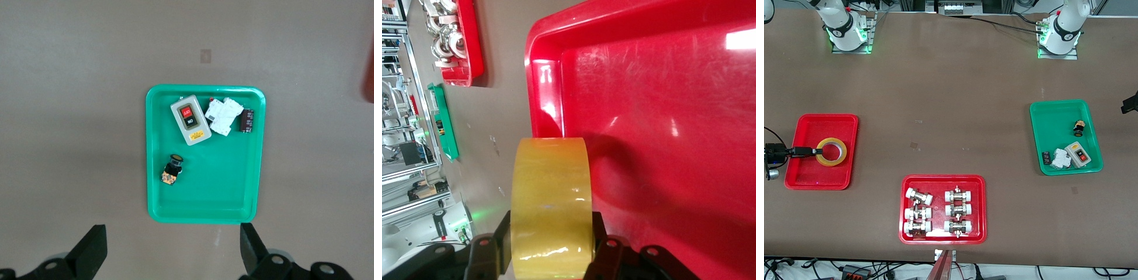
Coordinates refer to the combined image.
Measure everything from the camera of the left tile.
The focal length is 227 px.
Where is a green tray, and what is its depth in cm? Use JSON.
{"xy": [234, 192], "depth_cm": 56.7}
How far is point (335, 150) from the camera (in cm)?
54.3
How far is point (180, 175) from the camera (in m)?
0.558
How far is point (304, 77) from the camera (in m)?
0.506
